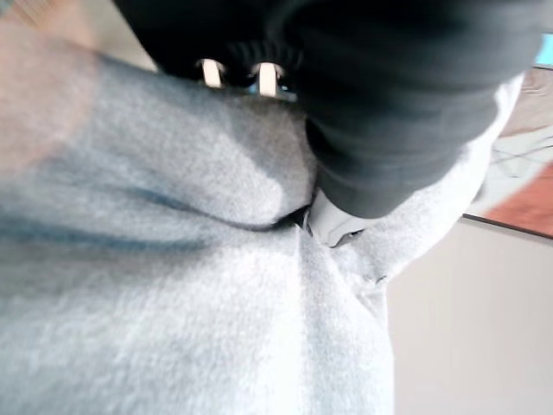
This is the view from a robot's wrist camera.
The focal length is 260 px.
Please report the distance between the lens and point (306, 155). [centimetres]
Around 8.4 centimetres.

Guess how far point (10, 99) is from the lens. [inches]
Around 2.8 inches.

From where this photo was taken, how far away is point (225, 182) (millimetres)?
Around 84 millimetres.

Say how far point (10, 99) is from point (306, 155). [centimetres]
Around 8.4 centimetres.

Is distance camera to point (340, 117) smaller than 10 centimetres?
Yes.

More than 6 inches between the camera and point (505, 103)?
No.

